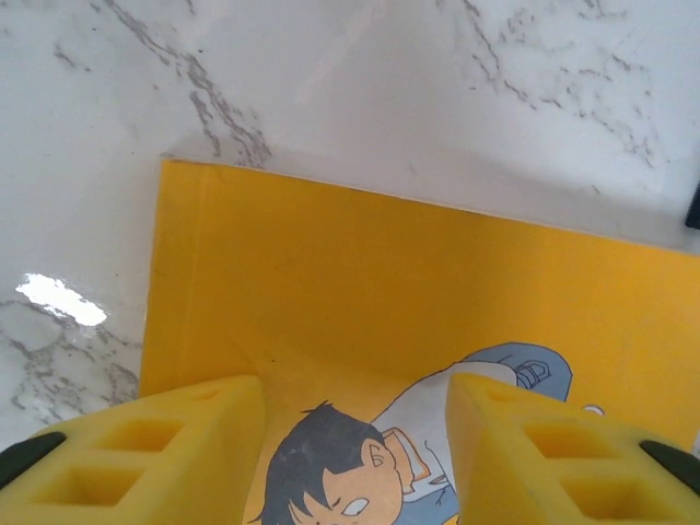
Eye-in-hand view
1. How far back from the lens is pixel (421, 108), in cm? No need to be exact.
about 9 centimetres
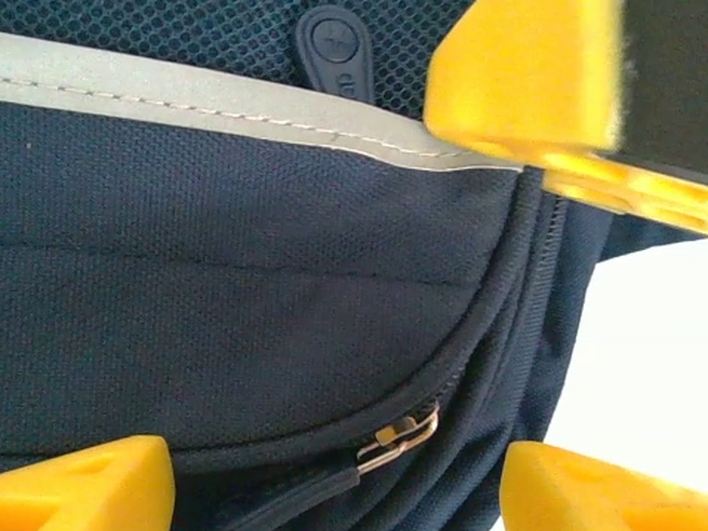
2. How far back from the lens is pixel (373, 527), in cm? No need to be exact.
about 12 centimetres
